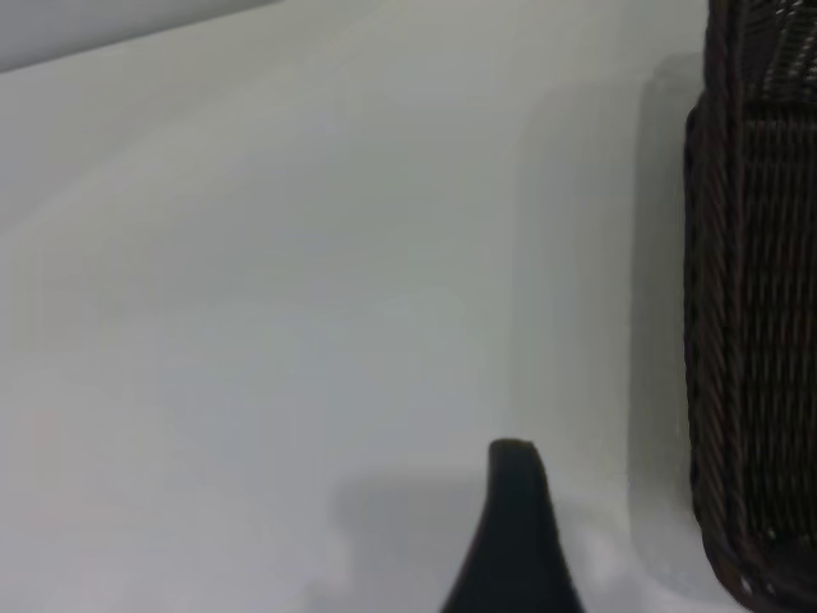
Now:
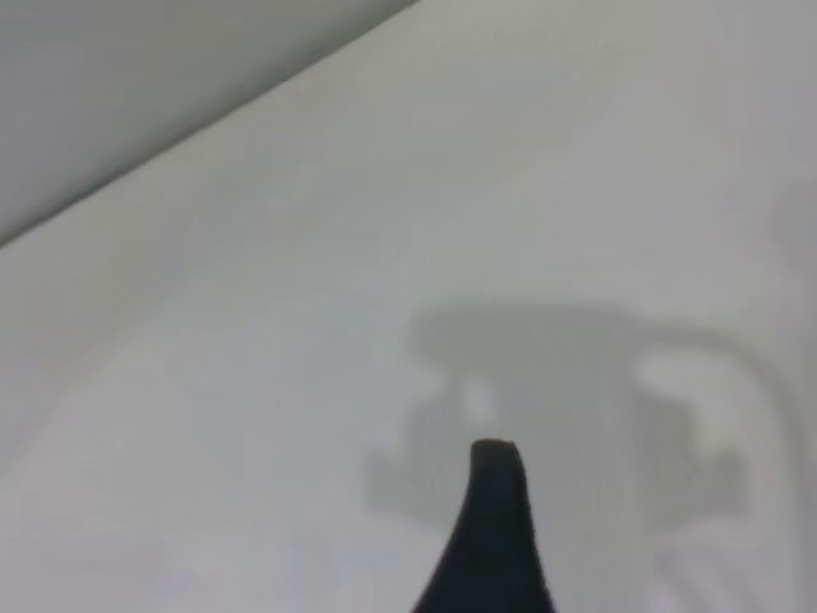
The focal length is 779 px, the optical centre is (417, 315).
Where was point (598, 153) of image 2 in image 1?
[542, 92]
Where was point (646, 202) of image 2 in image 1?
[569, 133]
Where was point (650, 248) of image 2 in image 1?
[565, 166]
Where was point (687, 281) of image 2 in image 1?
[586, 195]
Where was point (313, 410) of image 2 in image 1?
[276, 230]
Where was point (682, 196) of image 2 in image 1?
[596, 134]
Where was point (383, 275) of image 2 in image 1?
[359, 143]
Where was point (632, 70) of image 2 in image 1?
[580, 41]
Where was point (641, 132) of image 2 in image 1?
[577, 84]
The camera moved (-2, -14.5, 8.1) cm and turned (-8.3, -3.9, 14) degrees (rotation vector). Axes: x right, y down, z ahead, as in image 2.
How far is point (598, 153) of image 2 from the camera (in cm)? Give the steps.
Same point in image 1: (542, 92)
Lens distortion: small
Without the rotation = (542, 92) rotated by (8.3, 3.9, -14) degrees = (529, -71)
Shift in y = -71 − 153 = -224 px
Pixels from centre = -71 − 315 = -386 px
Depth = (focal length × move down − pixels from centre × move ahead) / shift = (779 × (-14.5) − (-386) × 8.1) / (-224) = (-11295.5 − (-3126.6)) / (-224) = -8168.9 / (-224) = 36.5 cm
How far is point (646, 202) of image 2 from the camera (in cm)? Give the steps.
Same point in image 1: (569, 133)
Lens distortion: small
Without the rotation = (569, 133) rotated by (8.3, 3.9, -14) degrees = (567, -34)
Shift in y = -34 − 202 = -236 px
Pixels from centre = -34 − 315 = -349 px
Depth = (focal length × move down − pixels from centre × move ahead) / shift = (779 × (-14.5) − (-349) × 8.1) / (-236) = (-11295.5 − (-2826.9)) / (-236) = -8468.6 / (-236) = 35.9 cm
